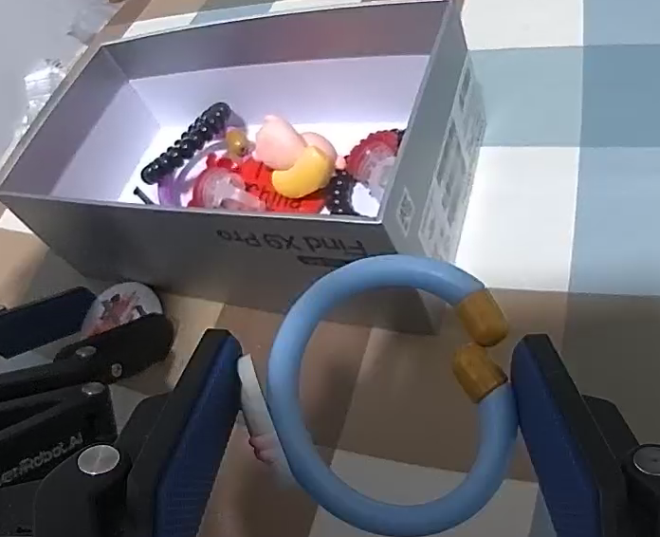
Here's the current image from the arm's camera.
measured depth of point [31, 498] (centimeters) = 8
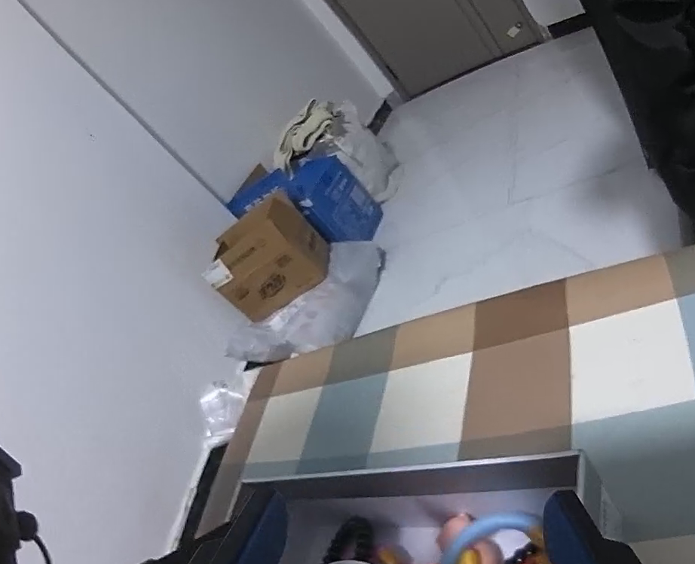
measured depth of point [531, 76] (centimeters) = 171
